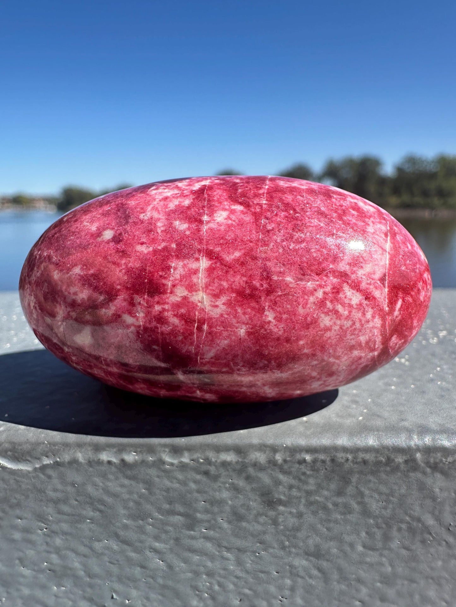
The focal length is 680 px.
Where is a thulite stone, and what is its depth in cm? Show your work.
Pixel: (226, 289)
Opposite edges: (19, 289), (430, 286)
Size in pixels = √((430 − 19)² + (289 − 286)²) = 411 px
Physical size ≈ 11.0 cm
Depth = focal length × physical size / size in pixels = 680 × 11.0 / 411 = 18.2 cm
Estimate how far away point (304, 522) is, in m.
0.18
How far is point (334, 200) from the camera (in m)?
0.19
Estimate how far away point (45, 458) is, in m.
0.18
